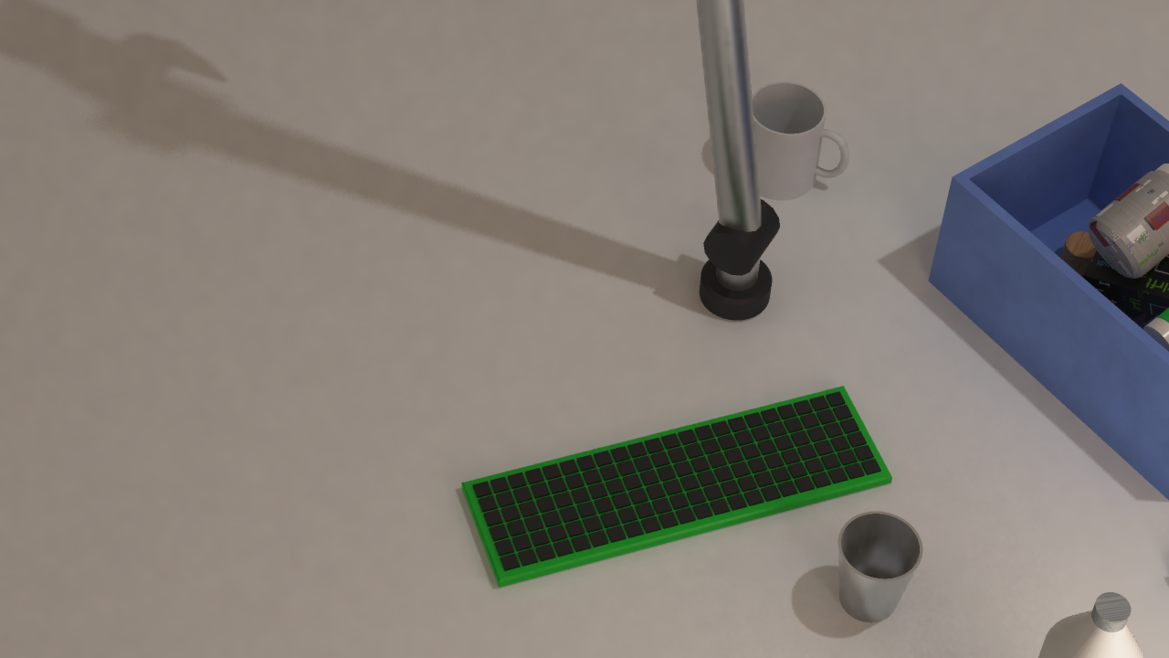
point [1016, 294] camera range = 2.35 metres.
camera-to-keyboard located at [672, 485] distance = 2.26 metres.
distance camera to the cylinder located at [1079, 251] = 2.47 metres.
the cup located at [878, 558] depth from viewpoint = 2.20 metres.
